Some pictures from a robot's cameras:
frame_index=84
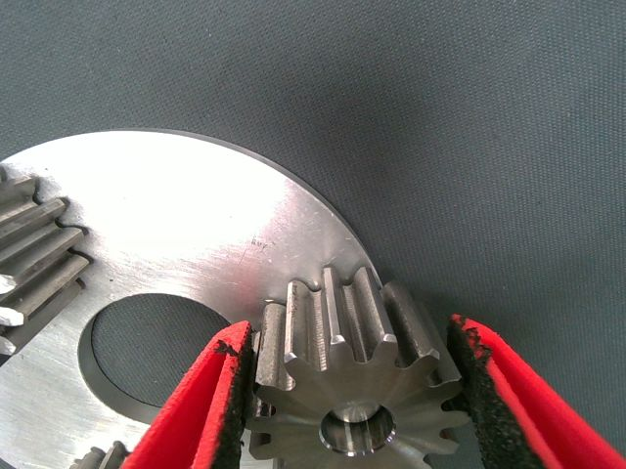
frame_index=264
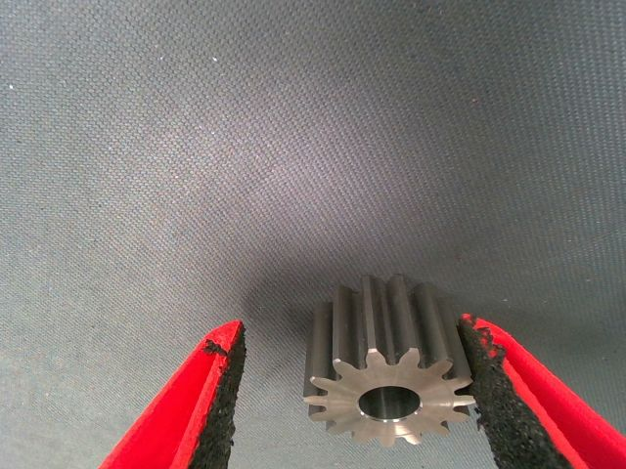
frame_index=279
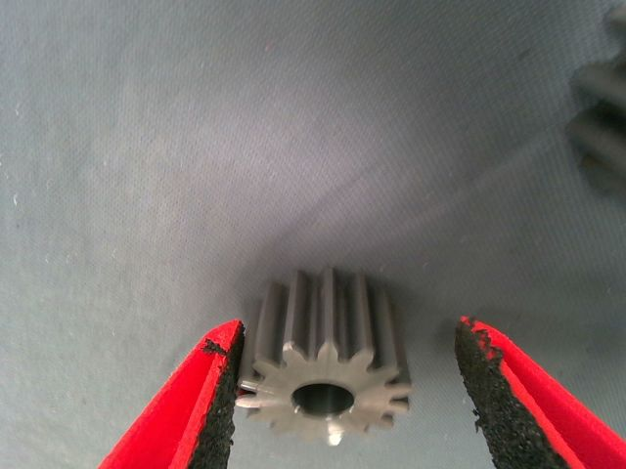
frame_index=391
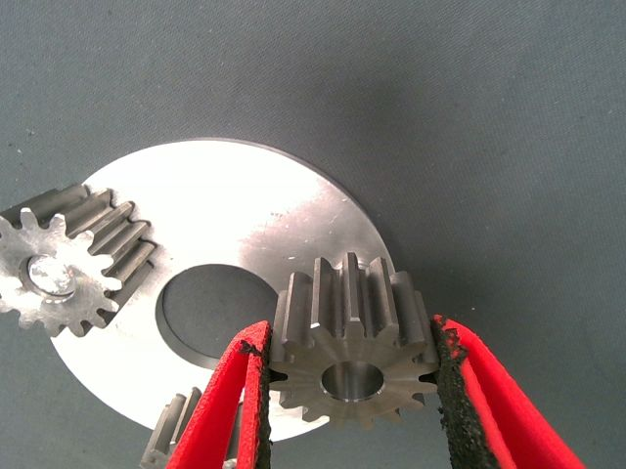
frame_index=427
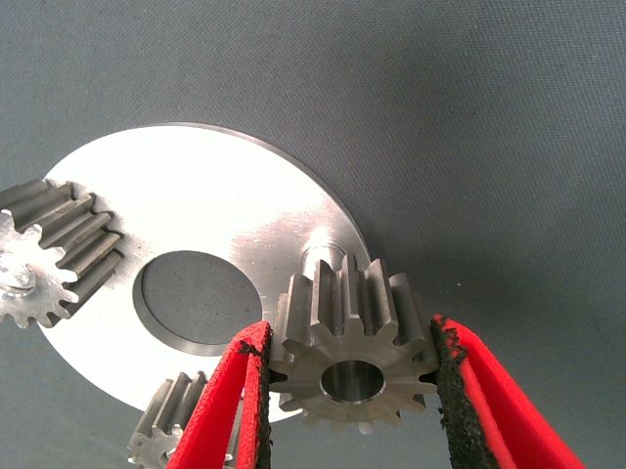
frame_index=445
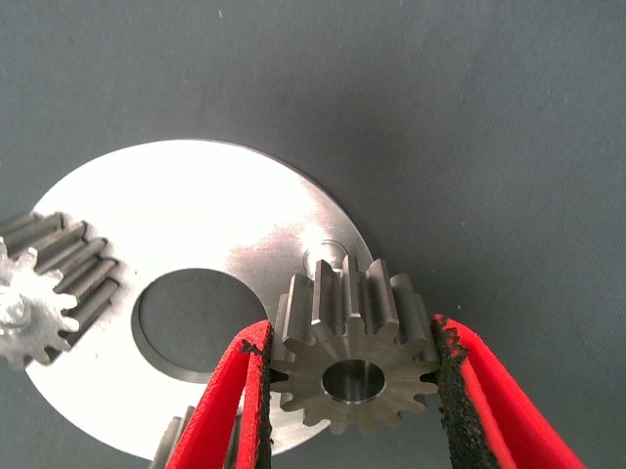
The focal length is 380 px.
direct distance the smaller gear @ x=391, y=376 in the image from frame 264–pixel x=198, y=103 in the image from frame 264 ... 7.1 cm
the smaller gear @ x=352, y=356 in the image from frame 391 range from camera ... 8.4 cm
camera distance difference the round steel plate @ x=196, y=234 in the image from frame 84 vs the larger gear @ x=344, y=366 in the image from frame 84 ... 2.3 cm
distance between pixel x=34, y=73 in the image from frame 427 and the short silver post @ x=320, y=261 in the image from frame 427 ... 10.6 cm
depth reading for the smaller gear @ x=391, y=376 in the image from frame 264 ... 8.1 cm
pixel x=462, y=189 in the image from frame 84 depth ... 10.6 cm
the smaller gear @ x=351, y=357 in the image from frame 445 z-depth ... 8.4 cm
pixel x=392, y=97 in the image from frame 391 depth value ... 12.3 cm
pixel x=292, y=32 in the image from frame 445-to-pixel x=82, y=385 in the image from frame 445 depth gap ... 2.5 cm
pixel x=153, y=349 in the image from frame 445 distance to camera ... 14.9 cm
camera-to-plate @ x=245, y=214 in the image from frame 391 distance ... 12.9 cm
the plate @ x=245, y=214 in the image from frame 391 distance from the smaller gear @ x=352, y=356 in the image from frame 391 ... 6.5 cm
